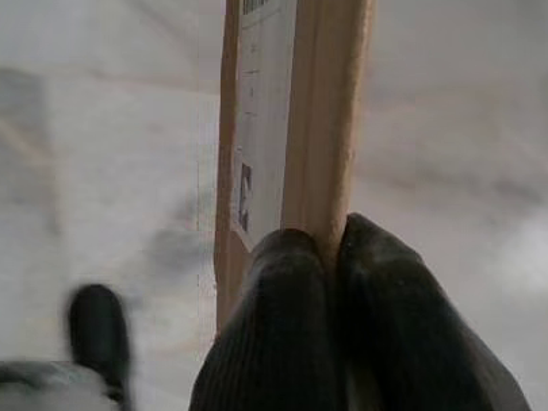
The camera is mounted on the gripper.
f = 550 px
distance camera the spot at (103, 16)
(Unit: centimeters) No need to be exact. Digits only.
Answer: 68
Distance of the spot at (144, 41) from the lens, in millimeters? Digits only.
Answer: 681
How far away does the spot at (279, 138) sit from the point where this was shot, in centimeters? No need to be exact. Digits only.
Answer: 13
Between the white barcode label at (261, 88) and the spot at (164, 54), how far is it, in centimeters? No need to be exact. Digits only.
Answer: 58
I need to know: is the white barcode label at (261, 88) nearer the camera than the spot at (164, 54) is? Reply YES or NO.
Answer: YES.
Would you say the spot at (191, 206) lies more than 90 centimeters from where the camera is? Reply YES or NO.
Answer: NO.
